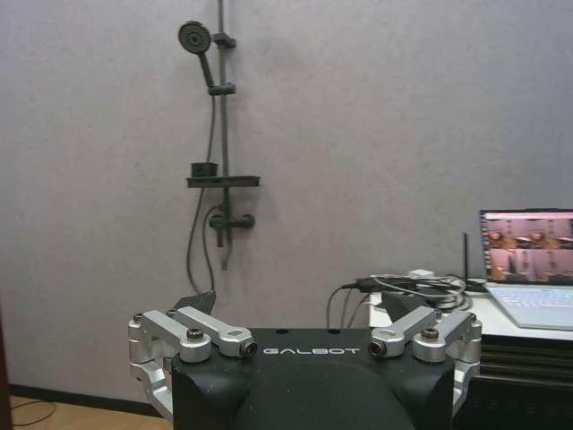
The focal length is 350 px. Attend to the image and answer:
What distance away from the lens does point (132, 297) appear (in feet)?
5.409

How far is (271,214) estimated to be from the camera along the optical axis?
1.442 m

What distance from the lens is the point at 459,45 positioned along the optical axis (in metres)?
1.213

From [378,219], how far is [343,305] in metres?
0.368

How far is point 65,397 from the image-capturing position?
5.906 feet

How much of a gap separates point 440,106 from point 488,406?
37.39 inches

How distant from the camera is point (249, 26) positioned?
4.569 feet

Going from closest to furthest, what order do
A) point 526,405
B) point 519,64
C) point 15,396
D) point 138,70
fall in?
point 526,405 < point 519,64 < point 138,70 < point 15,396

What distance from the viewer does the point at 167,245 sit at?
1574 mm

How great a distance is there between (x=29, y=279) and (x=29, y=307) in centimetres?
15.5

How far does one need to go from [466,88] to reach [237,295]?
1.189m

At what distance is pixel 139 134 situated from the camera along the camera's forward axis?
1562 mm

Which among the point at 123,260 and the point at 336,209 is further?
the point at 123,260

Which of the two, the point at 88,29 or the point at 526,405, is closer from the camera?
the point at 526,405

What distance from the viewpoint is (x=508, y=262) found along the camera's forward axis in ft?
3.376

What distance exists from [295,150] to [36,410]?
1.839 meters

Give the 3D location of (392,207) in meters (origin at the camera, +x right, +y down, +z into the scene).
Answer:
(0.415, -0.037, 1.320)

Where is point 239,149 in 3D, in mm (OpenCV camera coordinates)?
(-178, -281, 1451)

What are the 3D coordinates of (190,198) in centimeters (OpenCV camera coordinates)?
(-40.2, -8.2, 152.7)

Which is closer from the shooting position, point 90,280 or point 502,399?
point 502,399

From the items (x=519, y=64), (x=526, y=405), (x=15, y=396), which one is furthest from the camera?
(x=15, y=396)

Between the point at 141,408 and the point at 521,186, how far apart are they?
1.904 metres

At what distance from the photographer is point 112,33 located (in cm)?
154.9
